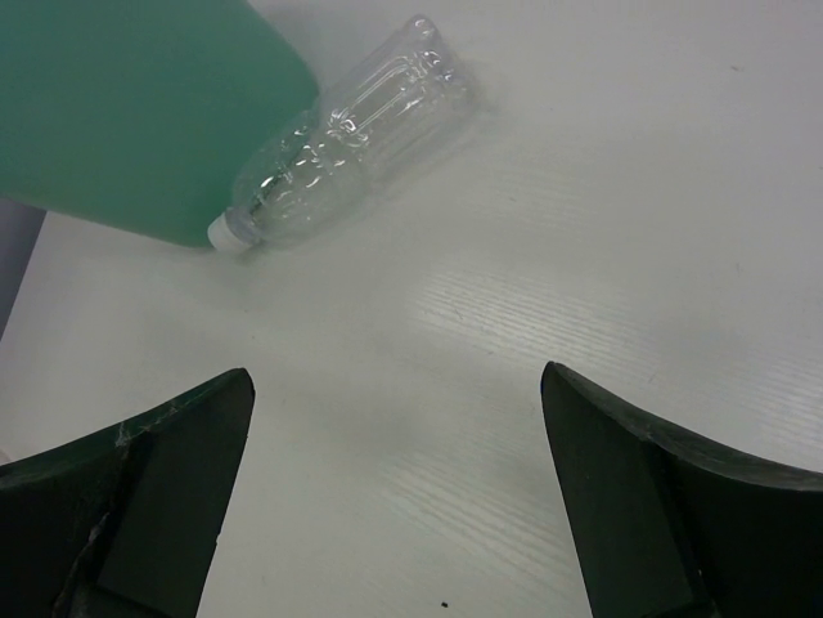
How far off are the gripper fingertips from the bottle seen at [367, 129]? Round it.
I estimate 22 cm.

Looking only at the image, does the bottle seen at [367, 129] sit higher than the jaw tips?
Yes.

